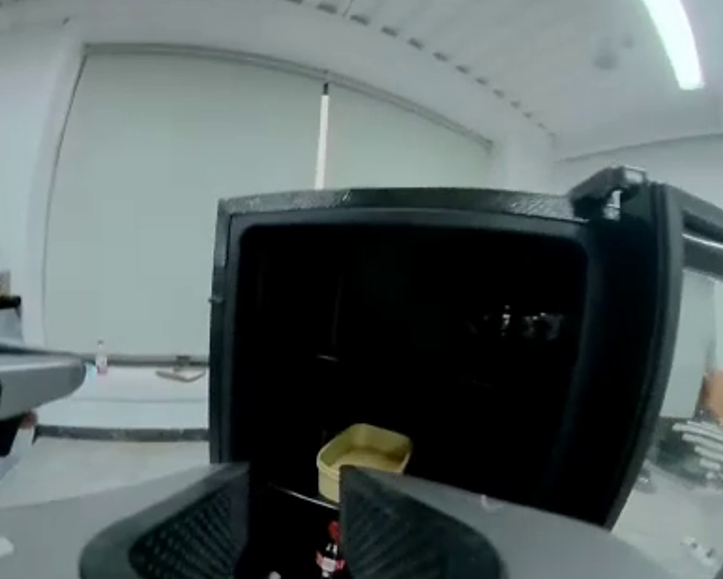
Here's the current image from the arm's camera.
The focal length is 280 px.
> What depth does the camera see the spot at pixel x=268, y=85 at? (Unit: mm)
Roughly 1705mm from the viewpoint.
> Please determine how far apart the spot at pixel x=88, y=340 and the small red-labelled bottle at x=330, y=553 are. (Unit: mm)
Somewhere around 1730mm.
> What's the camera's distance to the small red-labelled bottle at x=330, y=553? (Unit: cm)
Its depth is about 37.0cm.
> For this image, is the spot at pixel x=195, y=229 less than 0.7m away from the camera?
no
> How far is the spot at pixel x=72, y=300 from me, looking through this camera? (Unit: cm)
It's about 110.5cm away.
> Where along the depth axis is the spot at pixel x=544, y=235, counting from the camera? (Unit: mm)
Somewhere near 213mm.
